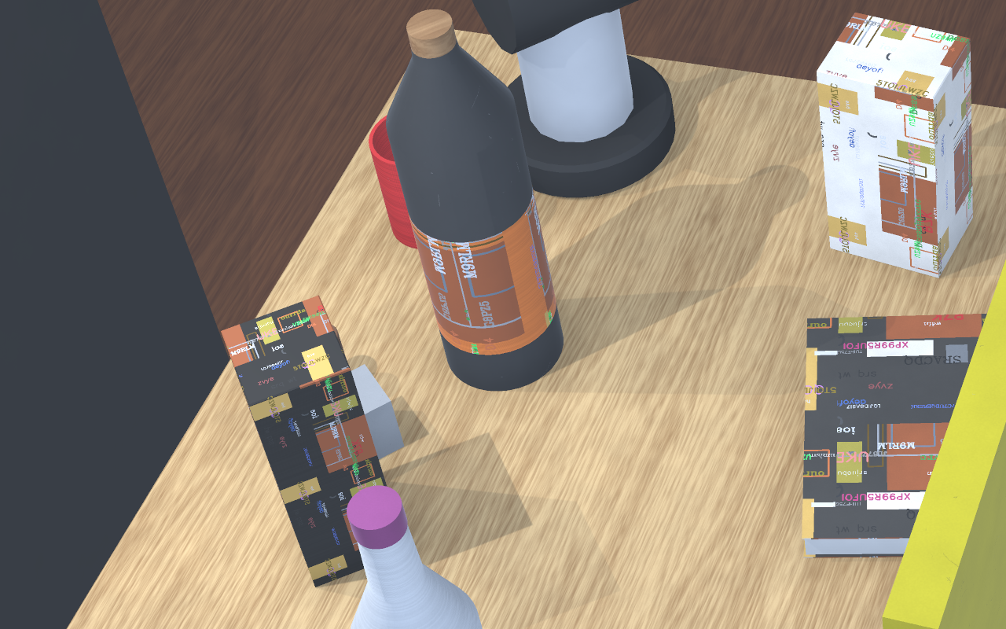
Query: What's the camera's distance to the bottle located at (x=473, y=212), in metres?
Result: 1.54 meters
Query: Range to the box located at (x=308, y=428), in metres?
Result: 1.47 meters
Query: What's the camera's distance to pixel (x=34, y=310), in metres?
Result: 2.13 meters
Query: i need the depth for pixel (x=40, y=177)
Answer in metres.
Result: 2.10 meters
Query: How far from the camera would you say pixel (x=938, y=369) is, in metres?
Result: 1.60 meters
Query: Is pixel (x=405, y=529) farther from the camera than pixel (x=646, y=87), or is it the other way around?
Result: pixel (x=646, y=87)
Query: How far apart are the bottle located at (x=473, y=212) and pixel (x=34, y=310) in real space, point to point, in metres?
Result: 0.72 meters
